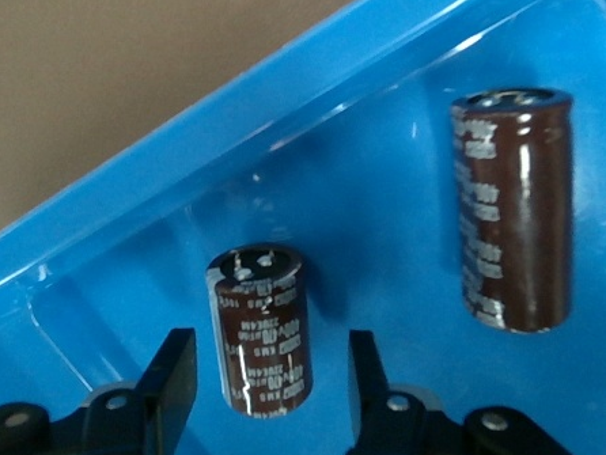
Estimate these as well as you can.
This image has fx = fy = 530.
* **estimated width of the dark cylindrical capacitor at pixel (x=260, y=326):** 0.027 m.
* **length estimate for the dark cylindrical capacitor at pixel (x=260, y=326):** 0.051 m.
